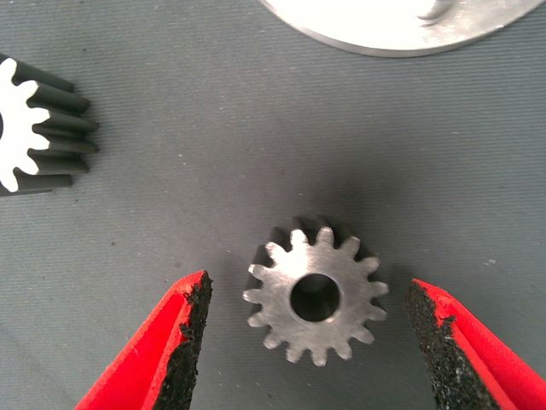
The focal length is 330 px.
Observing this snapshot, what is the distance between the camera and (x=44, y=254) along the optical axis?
11.9 cm

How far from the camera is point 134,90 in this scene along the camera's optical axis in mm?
112

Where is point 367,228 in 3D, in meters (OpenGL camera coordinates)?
(0.031, -0.007, -0.116)

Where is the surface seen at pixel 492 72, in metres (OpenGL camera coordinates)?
(0.071, 0.045, -0.109)

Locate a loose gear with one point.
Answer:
(316, 298)

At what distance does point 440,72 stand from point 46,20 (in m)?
0.133

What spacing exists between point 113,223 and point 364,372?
0.106m

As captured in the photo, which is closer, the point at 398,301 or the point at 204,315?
the point at 204,315

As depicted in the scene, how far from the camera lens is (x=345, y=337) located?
9.6cm

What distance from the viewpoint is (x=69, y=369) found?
0.124m

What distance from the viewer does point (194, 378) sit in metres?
0.087

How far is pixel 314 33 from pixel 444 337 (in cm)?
9.5

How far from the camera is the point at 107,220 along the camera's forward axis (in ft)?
0.386

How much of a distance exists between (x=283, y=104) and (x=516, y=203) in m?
0.087

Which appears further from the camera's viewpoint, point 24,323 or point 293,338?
point 24,323

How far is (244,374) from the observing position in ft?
0.406

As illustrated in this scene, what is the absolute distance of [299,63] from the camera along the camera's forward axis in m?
0.110
